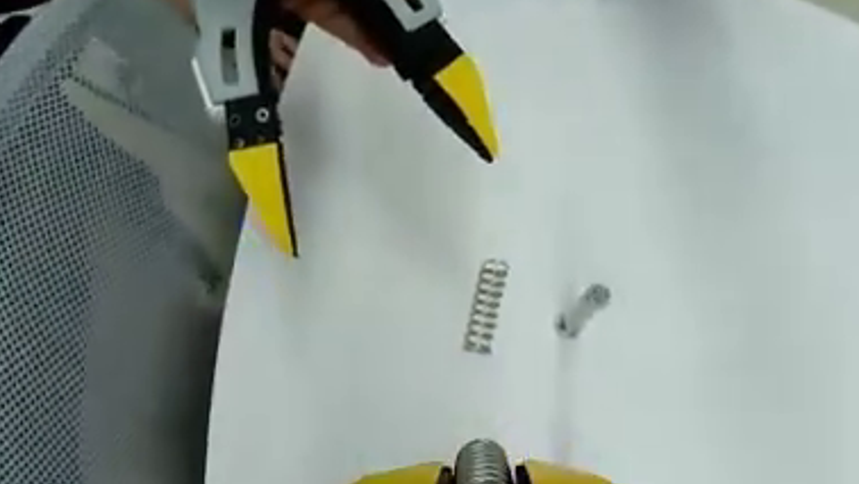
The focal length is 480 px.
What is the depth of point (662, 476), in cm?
23.8
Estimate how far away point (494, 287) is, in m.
0.276
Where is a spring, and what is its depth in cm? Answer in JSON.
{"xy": [489, 287], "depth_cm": 27.6}
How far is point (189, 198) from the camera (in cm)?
27.8
